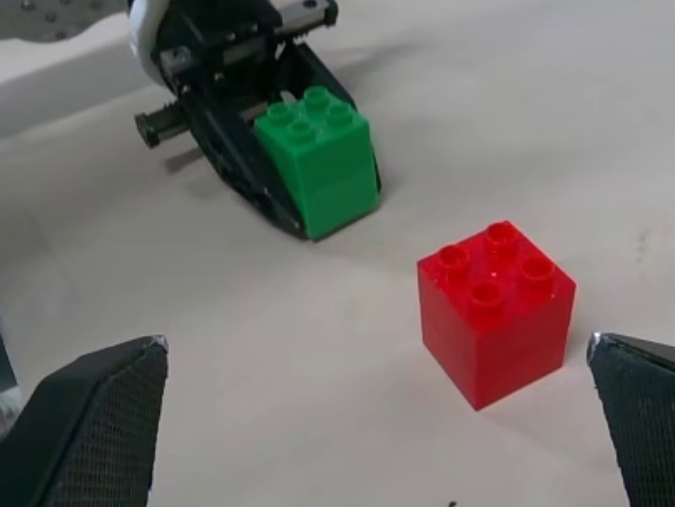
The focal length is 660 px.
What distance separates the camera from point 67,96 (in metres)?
0.35

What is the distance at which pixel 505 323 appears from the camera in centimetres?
16.4

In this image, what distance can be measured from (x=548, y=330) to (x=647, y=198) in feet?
0.29

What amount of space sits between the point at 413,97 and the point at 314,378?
0.15 m

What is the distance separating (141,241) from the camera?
258 millimetres

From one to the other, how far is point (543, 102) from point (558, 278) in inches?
5.35

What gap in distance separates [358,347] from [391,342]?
0.01 meters

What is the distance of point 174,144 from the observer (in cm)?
30.3

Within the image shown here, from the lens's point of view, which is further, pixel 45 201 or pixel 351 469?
pixel 45 201

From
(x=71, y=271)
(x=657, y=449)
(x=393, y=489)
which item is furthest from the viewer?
(x=71, y=271)

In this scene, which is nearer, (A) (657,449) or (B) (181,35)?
(A) (657,449)

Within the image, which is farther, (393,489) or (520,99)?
(520,99)

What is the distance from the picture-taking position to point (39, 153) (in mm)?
317

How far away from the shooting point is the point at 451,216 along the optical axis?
0.24 meters

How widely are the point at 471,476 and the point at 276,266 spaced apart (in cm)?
10.2

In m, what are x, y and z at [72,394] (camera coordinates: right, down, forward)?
(-0.029, 0.015, 0.070)

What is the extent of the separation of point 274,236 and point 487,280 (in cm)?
10.1

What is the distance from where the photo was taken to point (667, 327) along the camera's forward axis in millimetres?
195

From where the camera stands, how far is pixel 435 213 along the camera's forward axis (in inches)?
9.65

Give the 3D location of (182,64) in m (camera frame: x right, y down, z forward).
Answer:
(-0.059, -0.072, 0.256)

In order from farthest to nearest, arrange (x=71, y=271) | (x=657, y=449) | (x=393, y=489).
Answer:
(x=71, y=271), (x=393, y=489), (x=657, y=449)

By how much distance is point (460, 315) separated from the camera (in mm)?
167

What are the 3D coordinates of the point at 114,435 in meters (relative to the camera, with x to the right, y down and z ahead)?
(-0.026, 0.021, 0.075)
